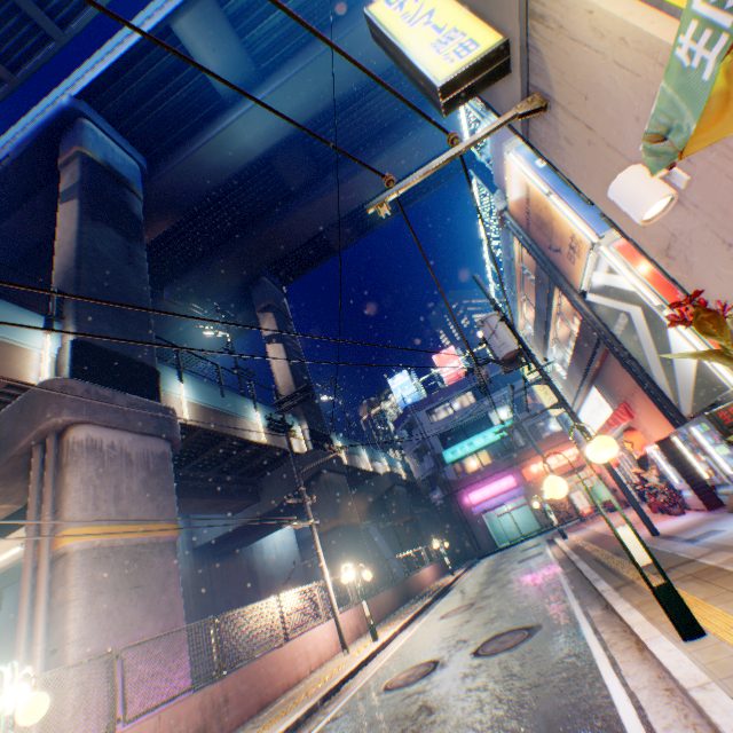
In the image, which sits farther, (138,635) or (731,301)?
(138,635)

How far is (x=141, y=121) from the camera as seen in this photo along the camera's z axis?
780 inches

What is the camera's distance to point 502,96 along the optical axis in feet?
15.9

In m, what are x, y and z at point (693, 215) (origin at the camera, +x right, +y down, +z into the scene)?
(2.69, -1.24, 3.01)

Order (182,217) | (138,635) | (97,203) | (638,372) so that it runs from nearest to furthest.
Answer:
1. (138,635)
2. (638,372)
3. (97,203)
4. (182,217)

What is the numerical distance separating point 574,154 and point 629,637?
6.27 meters

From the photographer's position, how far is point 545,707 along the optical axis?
13.8 ft

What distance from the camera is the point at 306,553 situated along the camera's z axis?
3672 cm

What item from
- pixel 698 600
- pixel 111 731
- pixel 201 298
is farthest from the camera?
pixel 201 298

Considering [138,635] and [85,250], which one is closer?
[138,635]

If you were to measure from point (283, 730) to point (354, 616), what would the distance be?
8.14 metres

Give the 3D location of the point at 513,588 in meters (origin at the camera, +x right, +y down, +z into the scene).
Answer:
(4.87, 7.33, 12.12)

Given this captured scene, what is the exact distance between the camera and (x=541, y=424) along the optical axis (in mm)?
35438

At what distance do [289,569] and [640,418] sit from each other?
2738 centimetres

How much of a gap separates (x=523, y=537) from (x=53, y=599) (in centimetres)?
3179

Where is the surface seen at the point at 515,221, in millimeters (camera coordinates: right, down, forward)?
(5636, -5463, 13820)

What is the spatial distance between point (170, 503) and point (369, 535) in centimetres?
5938

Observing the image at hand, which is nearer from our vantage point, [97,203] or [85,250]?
[85,250]

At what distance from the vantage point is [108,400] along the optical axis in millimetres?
11039

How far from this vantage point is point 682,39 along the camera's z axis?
163 centimetres

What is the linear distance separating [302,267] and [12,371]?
24.7 metres

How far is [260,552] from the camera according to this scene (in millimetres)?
27781

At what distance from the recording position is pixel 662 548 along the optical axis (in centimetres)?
809
